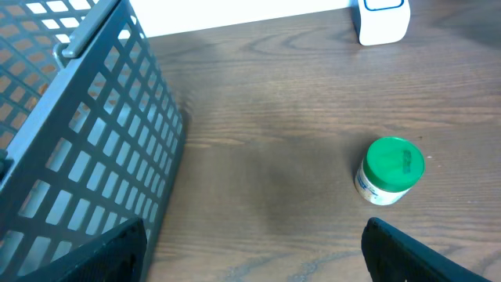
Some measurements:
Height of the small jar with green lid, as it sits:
9.3 centimetres
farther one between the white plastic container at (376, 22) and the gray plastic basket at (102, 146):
the white plastic container
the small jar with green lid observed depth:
29.9 centimetres
